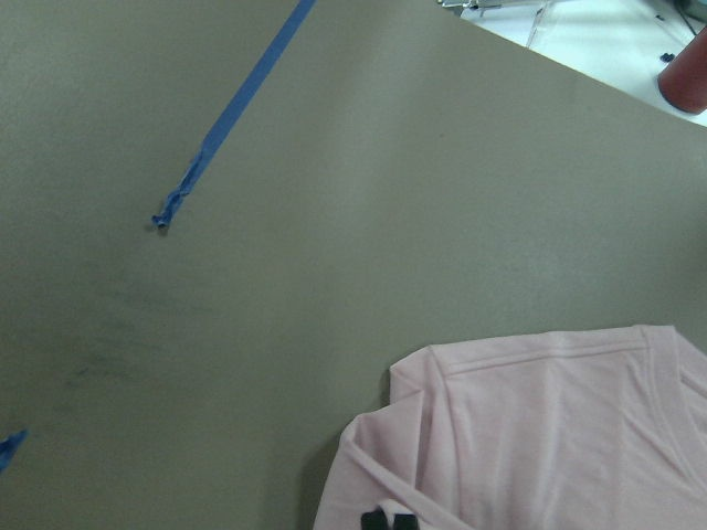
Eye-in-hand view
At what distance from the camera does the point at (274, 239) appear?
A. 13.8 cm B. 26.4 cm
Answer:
B
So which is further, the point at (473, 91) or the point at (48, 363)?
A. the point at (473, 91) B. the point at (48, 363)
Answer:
A
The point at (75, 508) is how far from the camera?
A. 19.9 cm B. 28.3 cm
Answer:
A
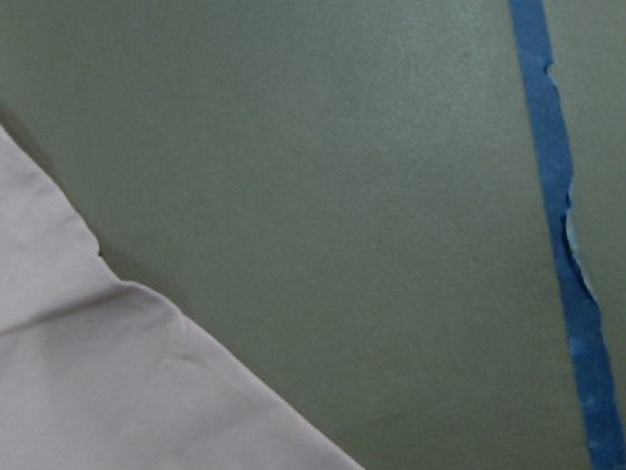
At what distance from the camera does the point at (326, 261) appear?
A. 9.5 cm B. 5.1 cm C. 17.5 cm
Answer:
C
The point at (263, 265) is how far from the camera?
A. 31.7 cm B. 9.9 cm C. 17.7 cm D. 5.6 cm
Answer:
C
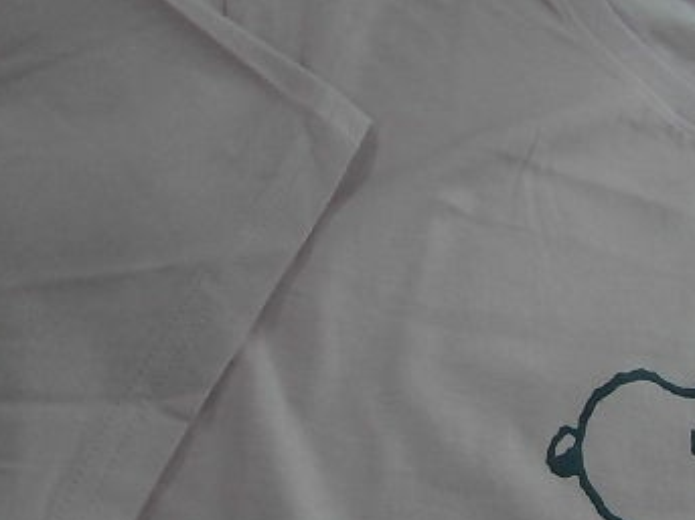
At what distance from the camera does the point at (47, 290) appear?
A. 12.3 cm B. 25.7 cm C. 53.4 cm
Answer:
B
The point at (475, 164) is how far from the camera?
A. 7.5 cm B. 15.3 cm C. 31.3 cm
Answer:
C
